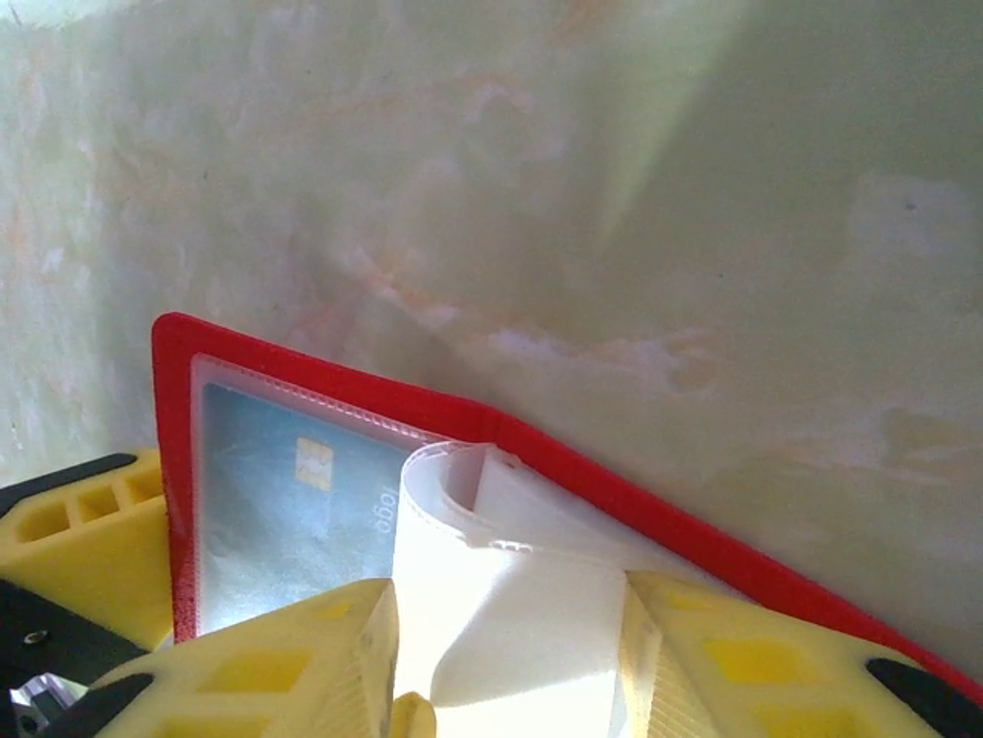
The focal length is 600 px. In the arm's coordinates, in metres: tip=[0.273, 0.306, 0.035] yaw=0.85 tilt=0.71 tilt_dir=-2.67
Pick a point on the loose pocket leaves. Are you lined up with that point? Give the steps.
Loose pocket leaves: at (507, 538)
Going straight down, the gripper lands at: (538, 581)
Error right in the image ~ -0.006 m
Error up in the image ~ 0.007 m
Image right, in the arm's axes = (cos(yaw), sin(yaw)) = (cos(0.85), sin(0.85)) = (0.660, 0.751)
Image up, in the arm's axes = (-sin(yaw), cos(yaw)) = (-0.751, 0.660)
Move = error right * image right + error up * image up = -0.006 * (0.660, 0.751) + 0.007 * (-0.751, 0.660) = (-0.009, 0.000) m
New position = tip + move = (0.273, 0.306) + (-0.009, 0.000) = (0.264, 0.306) m
Length of the move = sqrt((-0.009)**2 + 0.000**2) = 0.009 m
Lined up (within 0.02 m)? 0.009 < 0.02, so yes
